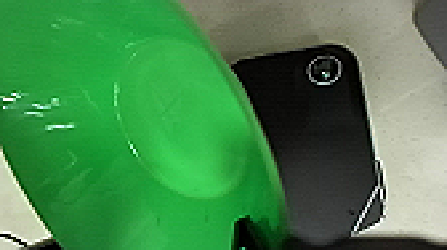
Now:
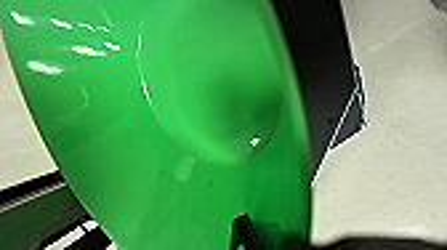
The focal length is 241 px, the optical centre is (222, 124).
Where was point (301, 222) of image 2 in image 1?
on the gripper
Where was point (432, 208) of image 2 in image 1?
out of view
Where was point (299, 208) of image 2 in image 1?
on the gripper
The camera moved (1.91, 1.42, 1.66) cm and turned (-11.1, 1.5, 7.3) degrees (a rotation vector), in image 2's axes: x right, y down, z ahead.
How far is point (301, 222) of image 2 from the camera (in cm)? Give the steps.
Match in image 1: it moves with the camera, so can't triangulate
Estimated depth ≈ 9.0 cm
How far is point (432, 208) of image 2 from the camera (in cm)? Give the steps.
Match in image 1: out of view, so can't triangulate
Estimated depth ≈ 65.7 cm
